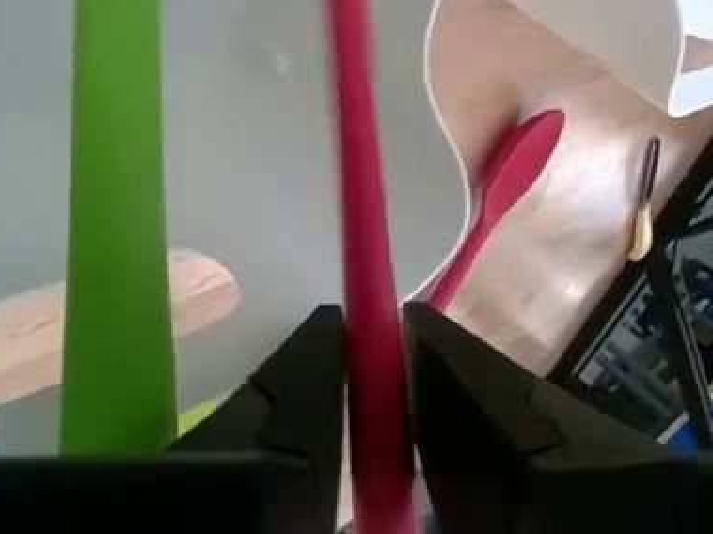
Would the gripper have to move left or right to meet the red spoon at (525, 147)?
I'm going with right.
